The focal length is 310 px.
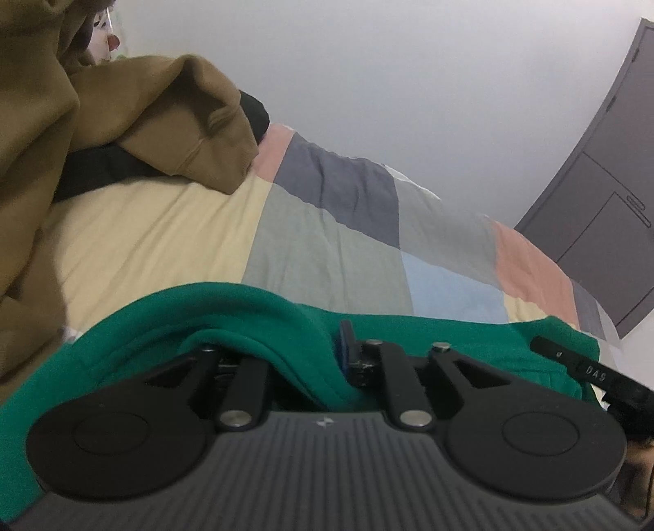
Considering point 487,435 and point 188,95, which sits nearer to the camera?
point 487,435

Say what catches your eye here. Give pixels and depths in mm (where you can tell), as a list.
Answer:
- patchwork bed cover (327, 244): 300 mm
- brown garment (163, 114): 250 mm
- green garment (429, 334)
- grey door (613, 204)

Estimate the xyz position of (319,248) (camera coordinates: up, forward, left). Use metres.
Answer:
(0.013, 0.290, 0.011)

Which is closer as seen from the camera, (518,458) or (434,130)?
(518,458)

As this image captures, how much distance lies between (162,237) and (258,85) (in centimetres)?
110.8

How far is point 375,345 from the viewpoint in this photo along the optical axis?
4.23 inches

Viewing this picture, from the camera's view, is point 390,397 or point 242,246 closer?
point 390,397

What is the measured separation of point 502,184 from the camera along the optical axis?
1.364m

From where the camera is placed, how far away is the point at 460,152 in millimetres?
1267

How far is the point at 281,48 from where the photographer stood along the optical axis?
37.93 inches

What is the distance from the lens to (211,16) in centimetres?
83.5

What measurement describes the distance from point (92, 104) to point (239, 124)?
15.5 centimetres

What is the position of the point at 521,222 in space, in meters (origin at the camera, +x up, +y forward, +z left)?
(0.236, 1.524, -1.100)

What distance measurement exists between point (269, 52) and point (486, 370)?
4.150ft

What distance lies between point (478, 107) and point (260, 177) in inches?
47.92

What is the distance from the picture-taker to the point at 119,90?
0.680 ft

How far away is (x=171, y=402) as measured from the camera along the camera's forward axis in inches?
2.39

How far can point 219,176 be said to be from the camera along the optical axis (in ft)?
0.914
